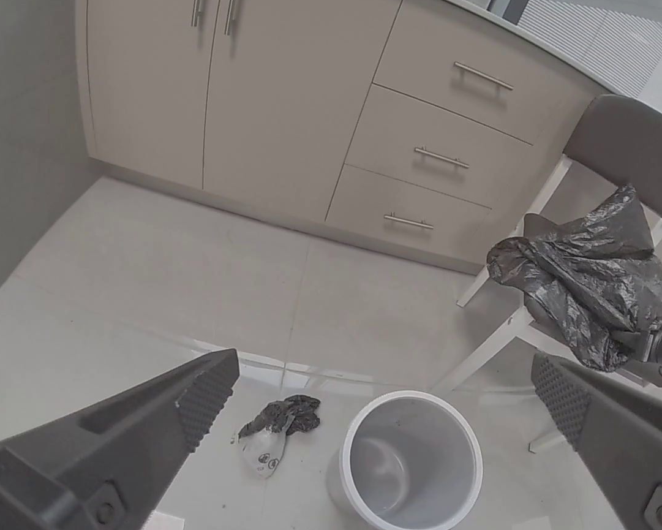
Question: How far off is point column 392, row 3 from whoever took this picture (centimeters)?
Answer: 48.2 cm.

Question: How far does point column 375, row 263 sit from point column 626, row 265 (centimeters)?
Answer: 73.0 cm.

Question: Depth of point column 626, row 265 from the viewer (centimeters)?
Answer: 44.7 cm.

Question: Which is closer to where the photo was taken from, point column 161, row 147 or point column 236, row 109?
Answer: Point column 236, row 109.

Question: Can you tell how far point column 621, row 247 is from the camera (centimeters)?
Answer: 47.2 cm.

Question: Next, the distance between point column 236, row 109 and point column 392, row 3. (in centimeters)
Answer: 43.7 cm.

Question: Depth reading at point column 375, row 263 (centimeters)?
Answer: 105.4 cm.

